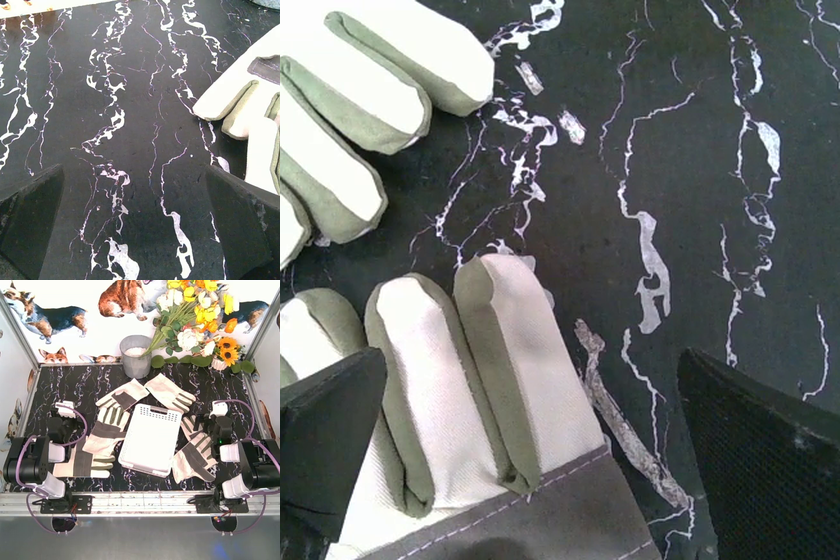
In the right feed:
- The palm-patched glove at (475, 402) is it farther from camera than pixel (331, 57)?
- no
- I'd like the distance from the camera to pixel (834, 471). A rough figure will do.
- 7 centimeters
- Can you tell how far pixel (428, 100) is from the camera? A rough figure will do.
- 20 centimeters
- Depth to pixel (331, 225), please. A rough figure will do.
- 19 centimeters
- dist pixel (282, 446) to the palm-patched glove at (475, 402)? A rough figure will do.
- 9 centimeters
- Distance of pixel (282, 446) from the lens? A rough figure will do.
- 9 centimeters
